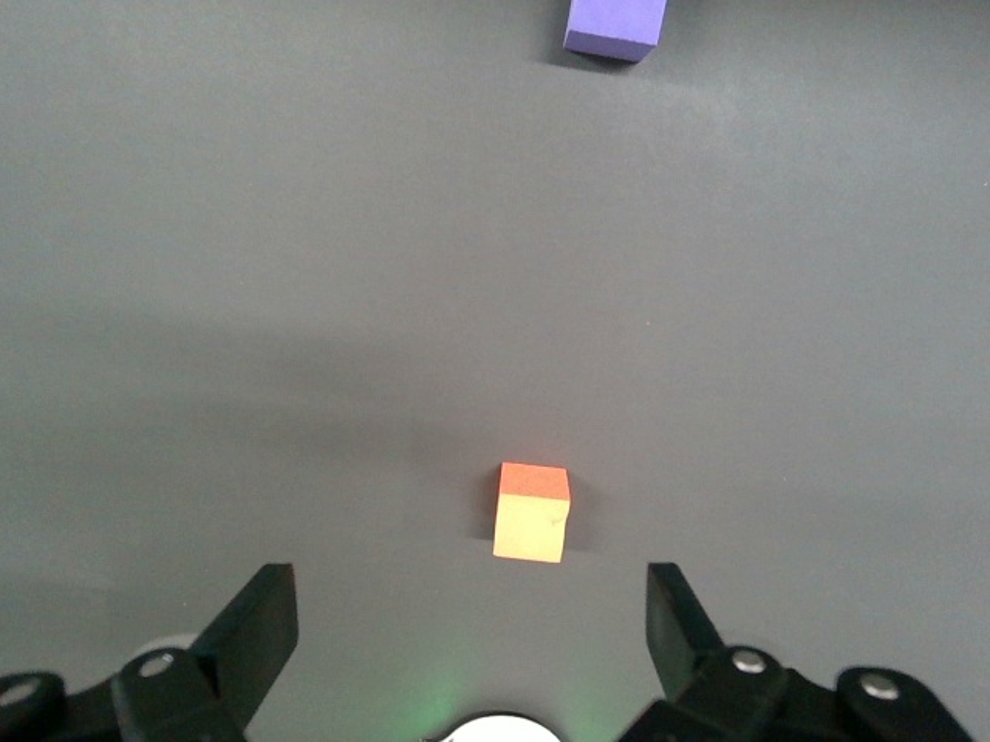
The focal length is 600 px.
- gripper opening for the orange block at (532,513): 6.1 centimetres
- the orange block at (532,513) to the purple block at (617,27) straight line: 37.4 centimetres
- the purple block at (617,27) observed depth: 40.2 centimetres
